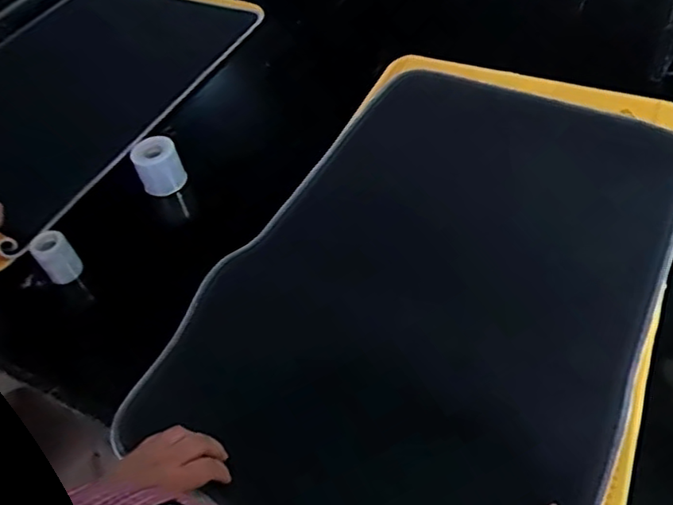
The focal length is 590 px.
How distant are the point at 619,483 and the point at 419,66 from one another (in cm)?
74.6

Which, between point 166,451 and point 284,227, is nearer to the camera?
point 166,451

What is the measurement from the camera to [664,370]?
0.655 meters

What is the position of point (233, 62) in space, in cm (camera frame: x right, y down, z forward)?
(-19.7, -36.2, 112.8)

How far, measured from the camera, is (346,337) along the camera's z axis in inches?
26.81

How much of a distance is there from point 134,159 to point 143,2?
729mm

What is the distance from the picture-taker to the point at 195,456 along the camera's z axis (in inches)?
22.89

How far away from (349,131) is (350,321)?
0.378m

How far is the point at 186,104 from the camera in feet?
3.609

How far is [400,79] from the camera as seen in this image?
103.2cm

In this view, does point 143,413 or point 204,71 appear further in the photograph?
point 204,71

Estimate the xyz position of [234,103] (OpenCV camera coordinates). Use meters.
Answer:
(-0.193, -0.282, 1.125)

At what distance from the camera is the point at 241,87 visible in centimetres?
113.6

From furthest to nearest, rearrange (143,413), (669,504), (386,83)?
(386,83) → (143,413) → (669,504)

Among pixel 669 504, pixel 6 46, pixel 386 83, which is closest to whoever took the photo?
pixel 669 504

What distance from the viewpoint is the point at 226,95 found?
112.7 centimetres

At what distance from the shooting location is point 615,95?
0.957 m

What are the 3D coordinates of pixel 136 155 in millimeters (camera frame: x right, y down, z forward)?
(-304, -147, 900)

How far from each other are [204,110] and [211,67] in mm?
89

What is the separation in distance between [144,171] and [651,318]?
723 millimetres

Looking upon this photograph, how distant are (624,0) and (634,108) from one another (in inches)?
12.34

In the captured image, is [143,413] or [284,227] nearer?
[143,413]

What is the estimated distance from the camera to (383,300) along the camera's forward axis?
2.242 feet
